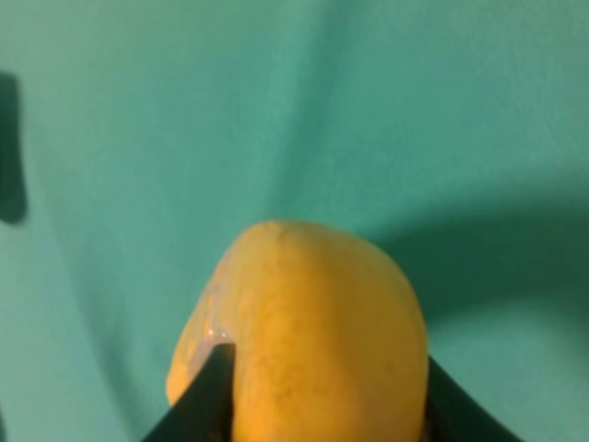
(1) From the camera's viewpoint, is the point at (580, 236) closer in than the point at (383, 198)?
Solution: yes
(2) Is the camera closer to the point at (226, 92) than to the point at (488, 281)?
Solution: no
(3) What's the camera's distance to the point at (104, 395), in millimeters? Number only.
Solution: 280
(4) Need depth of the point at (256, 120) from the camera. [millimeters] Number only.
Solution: 223
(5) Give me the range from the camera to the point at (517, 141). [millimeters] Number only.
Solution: 180
